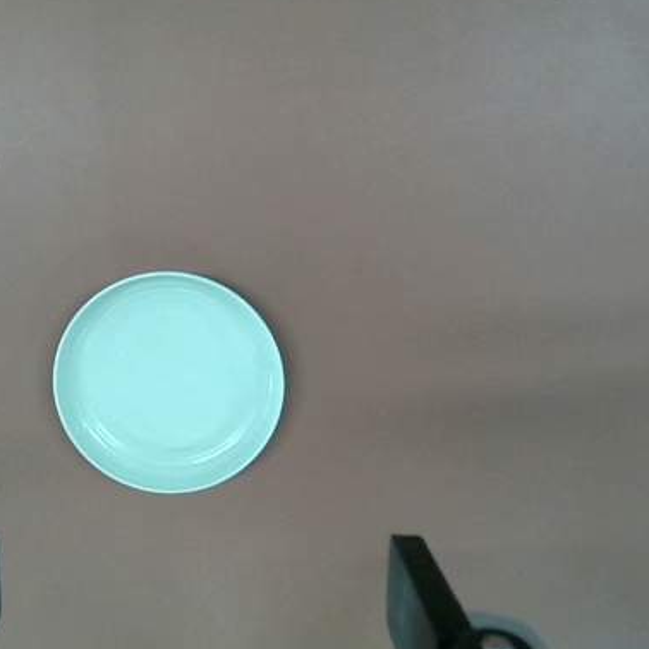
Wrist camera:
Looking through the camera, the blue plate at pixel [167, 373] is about 59.1 centimetres away.
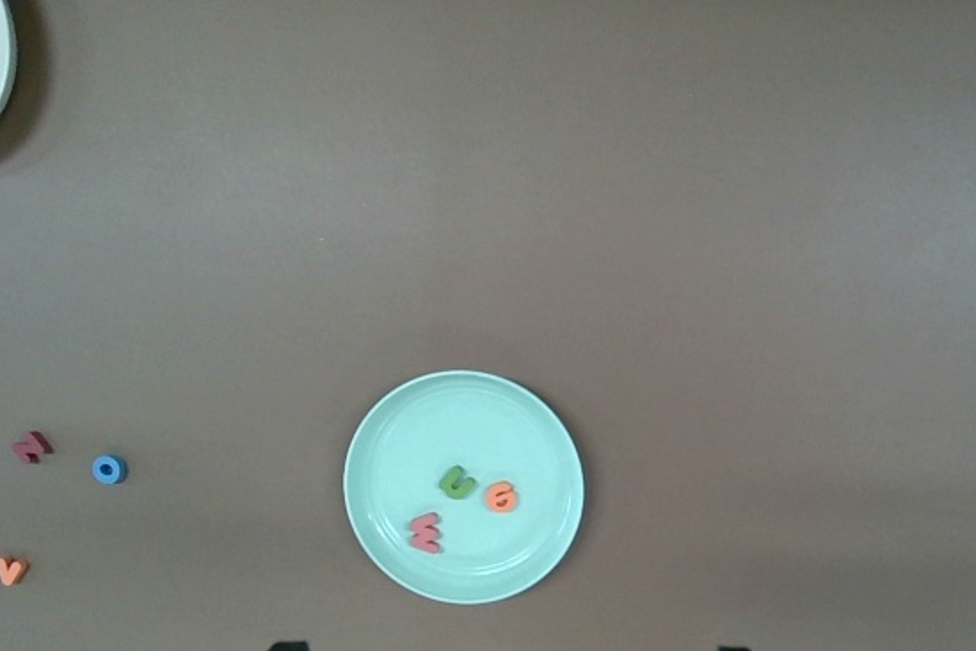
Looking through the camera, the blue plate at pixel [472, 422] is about 57.8 centimetres away.
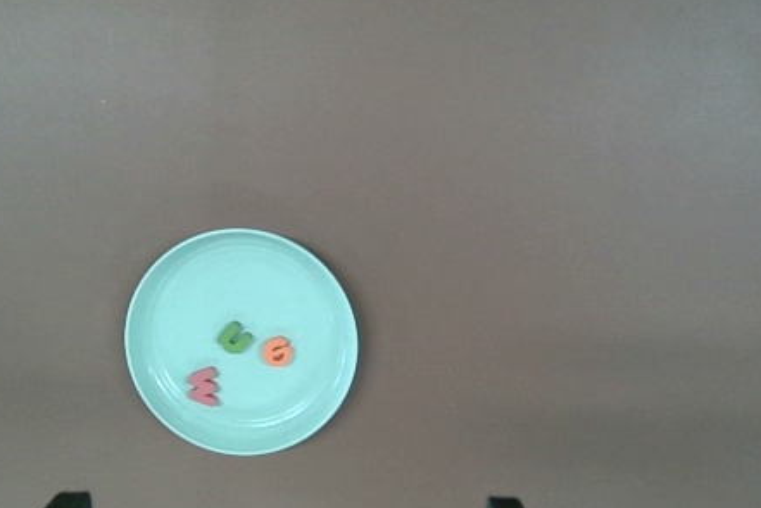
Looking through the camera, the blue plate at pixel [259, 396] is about 59.6 centimetres away.
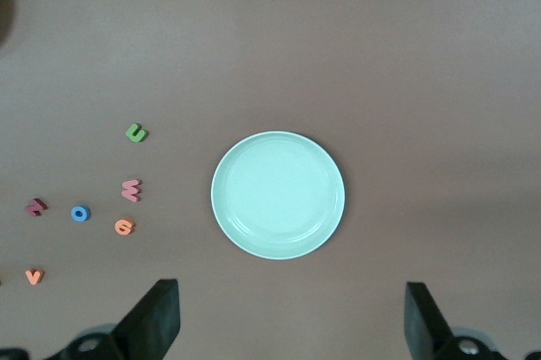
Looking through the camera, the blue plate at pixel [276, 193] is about 59.3 centimetres away.
